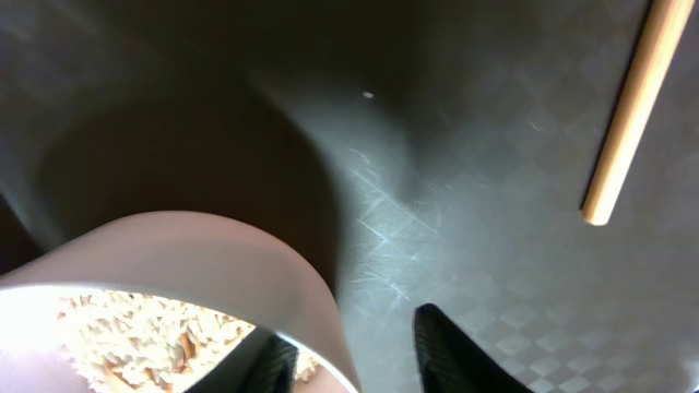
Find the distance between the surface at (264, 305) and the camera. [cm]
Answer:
Approximately 8.3 centimetres.
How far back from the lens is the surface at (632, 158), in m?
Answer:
Somewhere near 0.110 metres.
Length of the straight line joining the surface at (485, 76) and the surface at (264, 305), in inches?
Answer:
roughly 3.2 inches
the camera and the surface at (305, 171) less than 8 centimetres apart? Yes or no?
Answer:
no
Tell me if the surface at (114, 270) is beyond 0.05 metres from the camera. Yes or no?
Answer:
yes
